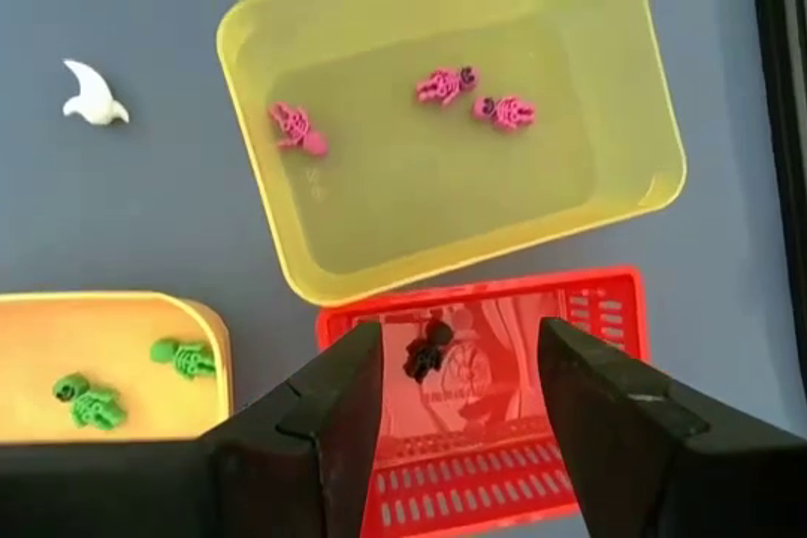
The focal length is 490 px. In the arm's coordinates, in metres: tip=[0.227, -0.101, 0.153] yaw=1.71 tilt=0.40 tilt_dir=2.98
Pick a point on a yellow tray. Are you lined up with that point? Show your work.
Yellow tray: at (434, 193)
Going straight down, the gripper lands at: (400, 311)
Gap right in the picture ≈ 0.021 m
Gap up in the picture ≈ 0.064 m
Picture right, in the arm's axes = (cos(yaw), sin(yaw)) = (cos(1.71), sin(1.71)) = (-0.139, 0.990)
Picture up, in the arm's axes = (-sin(yaw), cos(yaw)) = (-0.990, -0.139)
Move = gap right × picture right + gap up × picture up = 0.021 × (-0.139, 0.990) + 0.064 × (-0.990, -0.139) = (-0.066, 0.012) m
New position = tip + move = (0.227, -0.101) + (-0.066, 0.012) = (0.161, -0.089) m
Distance to move = √((-0.066)² + 0.012²) = 0.067 m
Lined up (within 0.02 m)? 0.067 ≥ 0.02, so no
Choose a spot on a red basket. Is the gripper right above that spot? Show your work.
Red basket: at (470, 477)
Going straight down, the gripper lands at: (400, 311)
Gap right in the picture ≈ 0.038 m
Gap up in the picture ≈ -0.088 m
Picture right, in the arm's axes = (cos(yaw), sin(yaw)) = (cos(1.71), sin(1.71)) = (-0.139, 0.990)
Picture up, in the arm's axes = (-sin(yaw), cos(yaw)) = (-0.990, -0.139)
Move = gap right × picture right + gap up × picture up = 0.038 × (-0.139, 0.990) + (-0.088) × (-0.990, -0.139) = (0.082, 0.050) m
New position = tip + move = (0.227, -0.101) + (0.082, 0.050) = (0.309, -0.051) m
Distance to move = √(0.082² + 0.050²) = 0.096 m
Lined up (within 0.02 m)? 0.096 ≥ 0.02, so no
